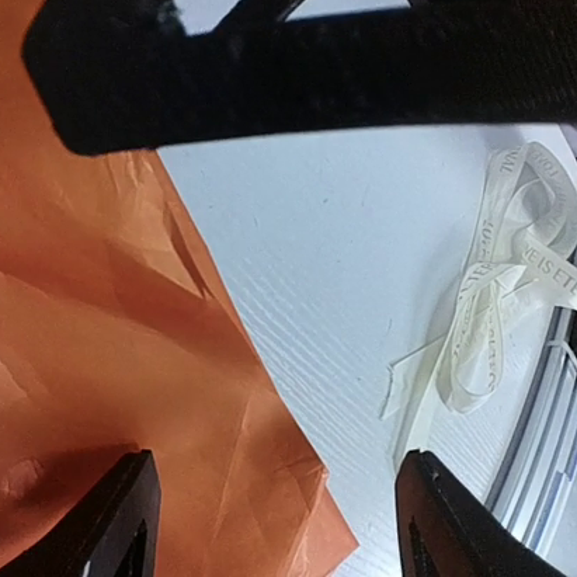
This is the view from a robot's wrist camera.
(1) Suppose the robot wants the looped ribbon located at [518, 271] dead centre in its view. Should it rotate the camera right or left?
Solution: Right
(2) Does the left side of the frame lie nearer to the looped ribbon located at [518, 271] than the right side does?
Solution: No
